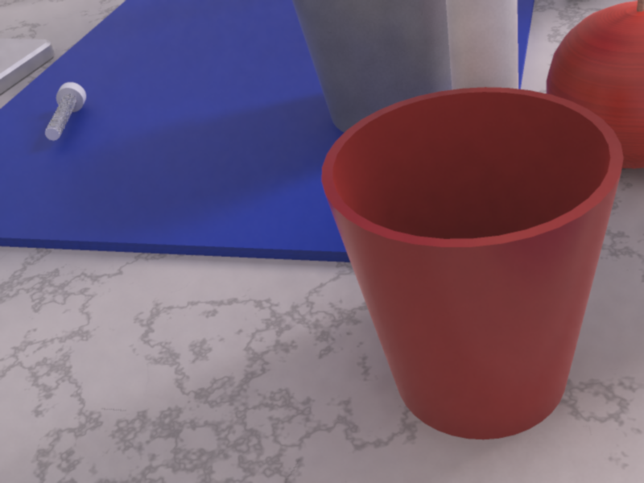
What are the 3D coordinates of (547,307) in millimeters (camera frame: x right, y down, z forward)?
(56, 16, 195)

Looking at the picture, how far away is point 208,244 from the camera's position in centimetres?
32.7

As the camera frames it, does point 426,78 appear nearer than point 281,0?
Yes

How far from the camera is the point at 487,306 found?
0.190 m

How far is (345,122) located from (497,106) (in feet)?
0.490

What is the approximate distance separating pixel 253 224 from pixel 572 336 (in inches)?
6.15

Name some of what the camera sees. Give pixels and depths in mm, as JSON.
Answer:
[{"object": "bolt", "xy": [68, 105], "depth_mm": 437}]

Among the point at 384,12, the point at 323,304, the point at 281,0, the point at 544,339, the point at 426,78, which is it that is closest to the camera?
the point at 544,339

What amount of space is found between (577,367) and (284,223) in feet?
0.440

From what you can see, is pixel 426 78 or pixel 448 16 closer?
pixel 448 16

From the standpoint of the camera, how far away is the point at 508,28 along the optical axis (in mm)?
229

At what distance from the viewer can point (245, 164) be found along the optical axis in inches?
14.71

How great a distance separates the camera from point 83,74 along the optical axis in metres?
0.495

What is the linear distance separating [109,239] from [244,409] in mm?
120

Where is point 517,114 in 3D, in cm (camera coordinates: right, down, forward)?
(5.7, -3.7, 23.1)

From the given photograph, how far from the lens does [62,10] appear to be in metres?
0.620

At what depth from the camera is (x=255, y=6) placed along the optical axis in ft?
1.782

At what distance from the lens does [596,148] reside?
20.8 centimetres
